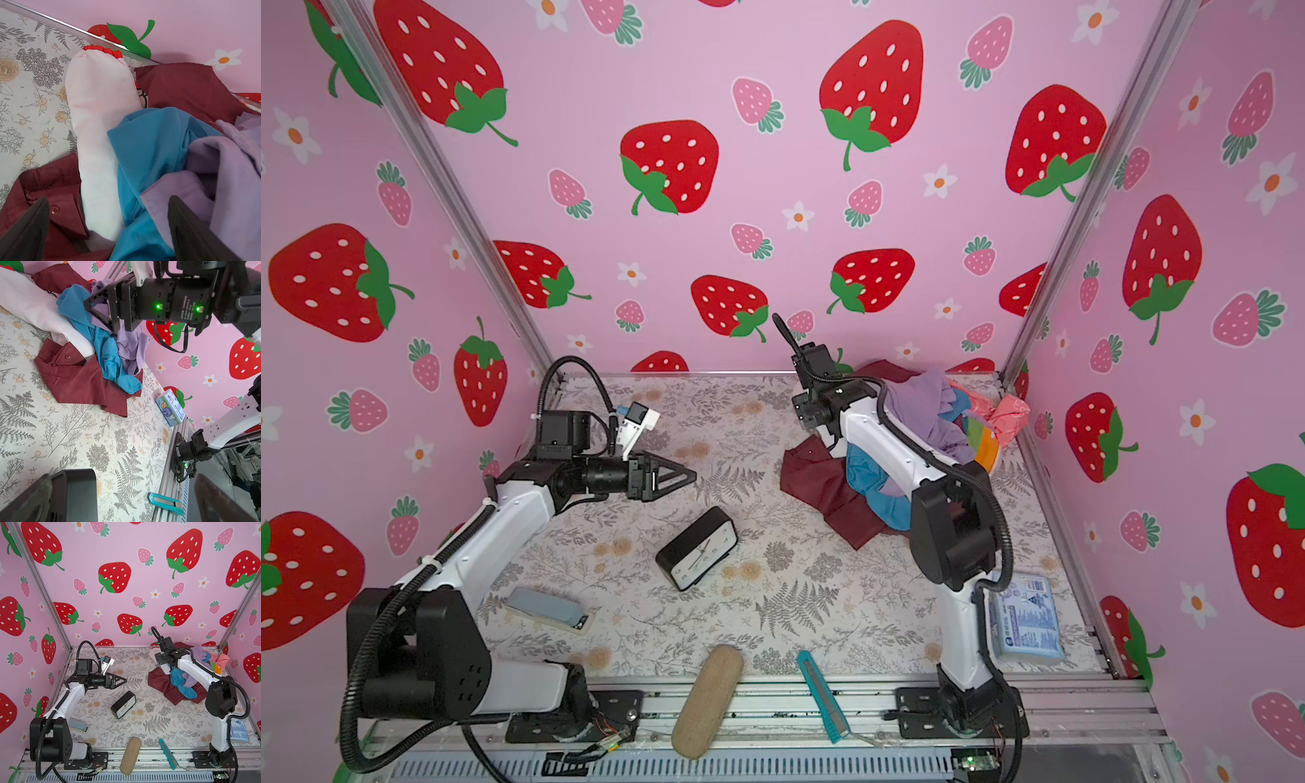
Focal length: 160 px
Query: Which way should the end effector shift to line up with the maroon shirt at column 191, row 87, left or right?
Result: right
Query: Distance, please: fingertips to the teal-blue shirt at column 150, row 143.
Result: approximately 9.9 centimetres
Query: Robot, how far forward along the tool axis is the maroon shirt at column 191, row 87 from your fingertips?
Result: approximately 17.4 centimetres
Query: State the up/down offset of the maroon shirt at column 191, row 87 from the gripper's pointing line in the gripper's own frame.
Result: up by 1.3 centimetres
